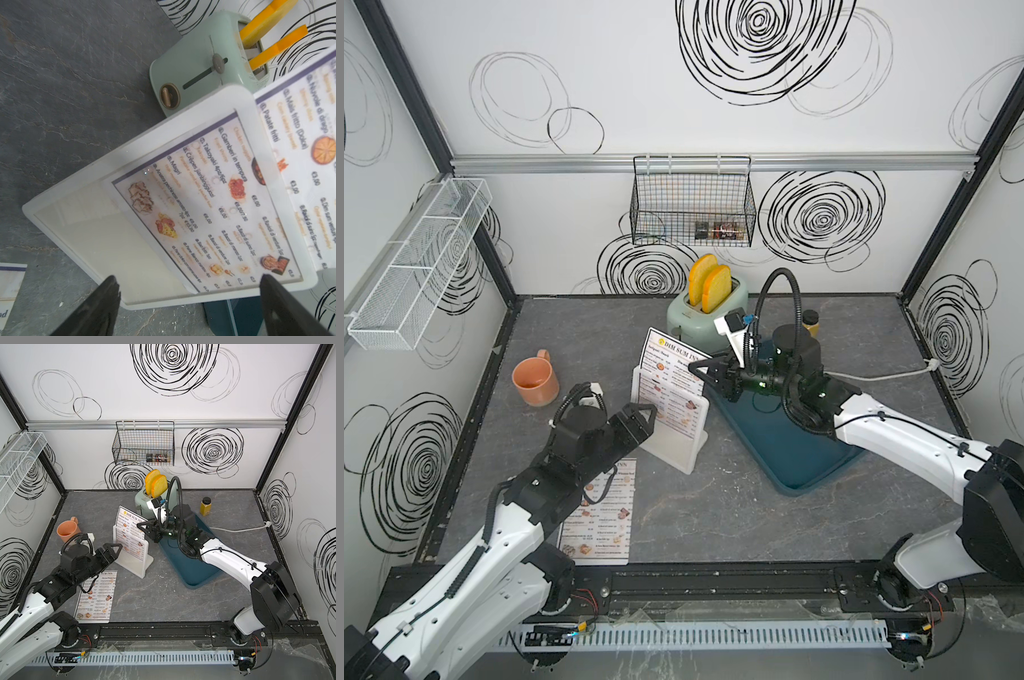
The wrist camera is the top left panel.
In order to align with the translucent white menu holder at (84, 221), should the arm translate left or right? Left.
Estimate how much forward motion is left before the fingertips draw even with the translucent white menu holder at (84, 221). 0.062 meters.
